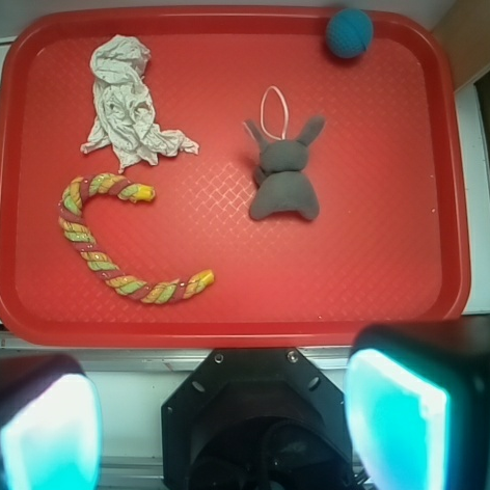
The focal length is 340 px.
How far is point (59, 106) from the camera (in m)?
0.306
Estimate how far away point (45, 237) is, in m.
0.296
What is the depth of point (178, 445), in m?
0.278
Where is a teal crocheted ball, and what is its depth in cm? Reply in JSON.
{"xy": [349, 31], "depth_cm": 28.6}
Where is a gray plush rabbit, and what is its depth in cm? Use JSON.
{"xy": [284, 177], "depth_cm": 26.9}
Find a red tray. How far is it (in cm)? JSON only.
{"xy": [399, 270], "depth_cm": 29.8}
